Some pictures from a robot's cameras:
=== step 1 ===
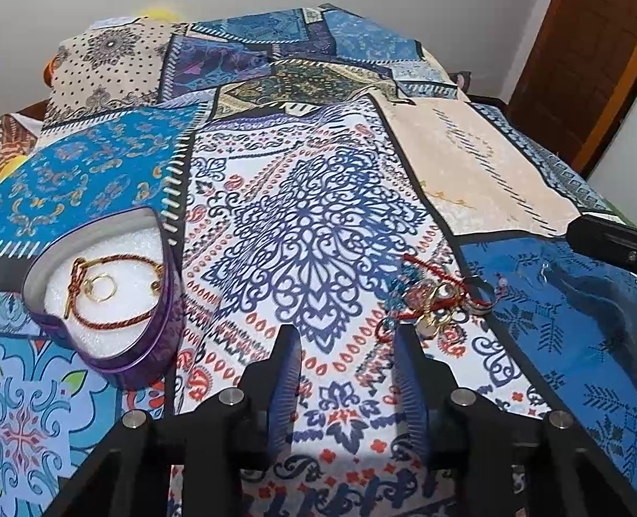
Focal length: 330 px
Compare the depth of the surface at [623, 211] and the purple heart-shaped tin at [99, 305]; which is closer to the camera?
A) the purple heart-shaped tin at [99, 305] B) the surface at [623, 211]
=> A) the purple heart-shaped tin at [99, 305]
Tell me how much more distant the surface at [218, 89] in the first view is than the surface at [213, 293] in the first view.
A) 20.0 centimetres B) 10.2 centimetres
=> A) 20.0 centimetres
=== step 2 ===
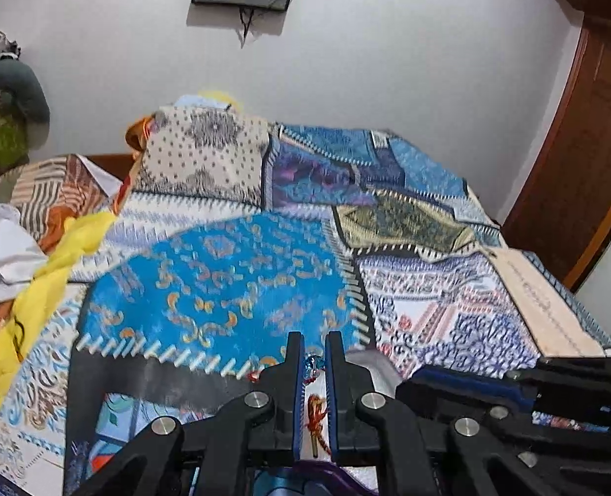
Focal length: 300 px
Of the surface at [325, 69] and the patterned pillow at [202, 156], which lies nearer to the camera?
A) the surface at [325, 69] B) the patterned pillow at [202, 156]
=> B) the patterned pillow at [202, 156]
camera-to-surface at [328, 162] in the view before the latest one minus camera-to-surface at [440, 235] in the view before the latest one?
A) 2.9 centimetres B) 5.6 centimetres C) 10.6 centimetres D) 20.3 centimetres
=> A) 2.9 centimetres
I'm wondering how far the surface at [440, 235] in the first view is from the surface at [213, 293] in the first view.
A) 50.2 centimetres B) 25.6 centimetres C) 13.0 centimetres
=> C) 13.0 centimetres
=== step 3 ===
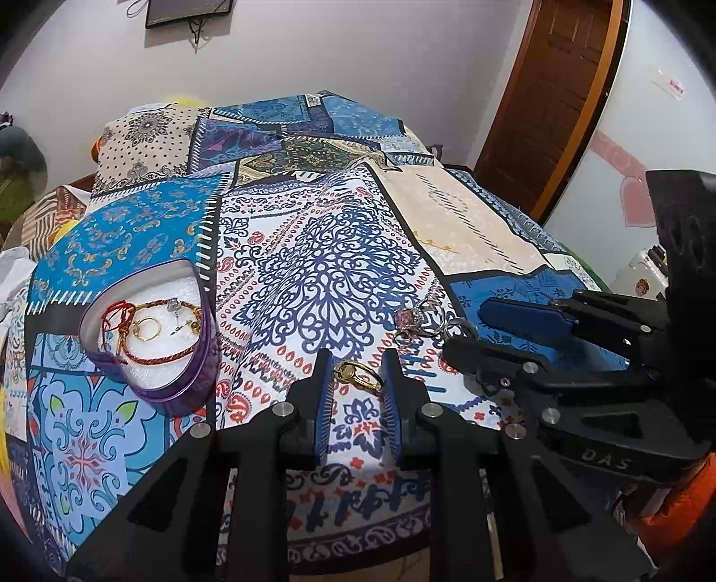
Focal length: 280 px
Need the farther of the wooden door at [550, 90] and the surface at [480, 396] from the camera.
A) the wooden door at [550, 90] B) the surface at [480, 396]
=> A) the wooden door at [550, 90]
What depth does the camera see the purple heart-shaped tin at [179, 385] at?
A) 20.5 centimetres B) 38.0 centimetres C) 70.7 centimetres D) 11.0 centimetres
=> D) 11.0 centimetres
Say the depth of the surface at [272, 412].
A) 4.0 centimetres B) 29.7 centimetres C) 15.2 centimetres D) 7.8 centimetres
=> D) 7.8 centimetres
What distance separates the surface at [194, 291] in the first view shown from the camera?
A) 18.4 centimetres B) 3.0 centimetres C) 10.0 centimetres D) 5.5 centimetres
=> A) 18.4 centimetres
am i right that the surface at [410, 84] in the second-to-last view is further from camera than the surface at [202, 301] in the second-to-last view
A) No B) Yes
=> B) Yes
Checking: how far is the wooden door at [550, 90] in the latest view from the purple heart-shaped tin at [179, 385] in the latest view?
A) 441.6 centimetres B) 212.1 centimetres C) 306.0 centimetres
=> B) 212.1 centimetres
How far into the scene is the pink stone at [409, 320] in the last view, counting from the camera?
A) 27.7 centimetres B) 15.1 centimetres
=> B) 15.1 centimetres
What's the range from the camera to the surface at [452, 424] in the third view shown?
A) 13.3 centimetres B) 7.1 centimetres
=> B) 7.1 centimetres
